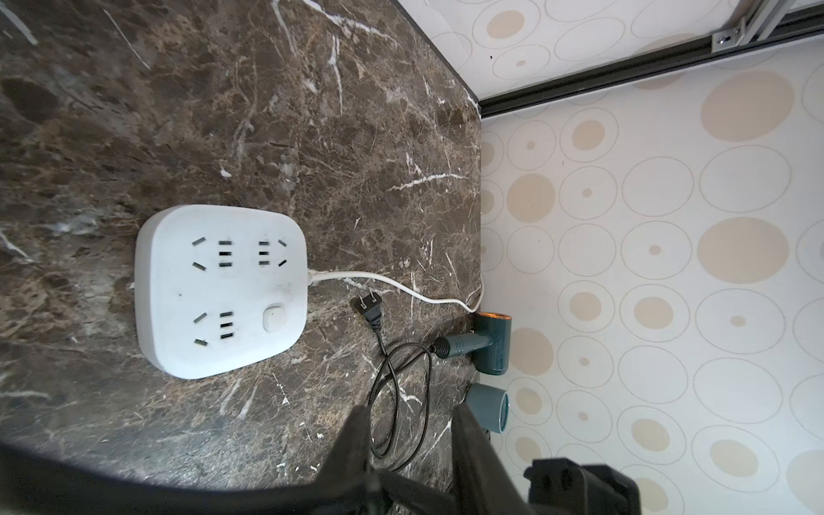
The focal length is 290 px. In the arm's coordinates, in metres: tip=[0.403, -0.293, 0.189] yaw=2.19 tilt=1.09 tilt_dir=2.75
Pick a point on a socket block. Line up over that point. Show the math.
Socket block: at (220, 289)
Going straight down, the gripper lands at: (204, 351)
Gap right in the image ≈ 0.008 m
Gap up in the image ≈ 0.034 m
Image right, in the arm's axes = (cos(yaw), sin(yaw)) = (cos(2.19), sin(2.19)) = (-0.580, 0.814)
Image up, in the arm's axes = (-sin(yaw), cos(yaw)) = (-0.814, -0.580)
Move = gap right * image right + gap up * image up = 0.008 * (-0.580, 0.814) + 0.034 * (-0.814, -0.580) = (-0.032, -0.013) m
Target = tip + move = (0.403, -0.293) + (-0.032, -0.013) = (0.371, -0.306) m
Distance to move = sqrt((-0.032)^2 + (-0.013)^2) = 0.035 m
Already lined up (within 0.02 m)? 0.035 >= 0.02, so no
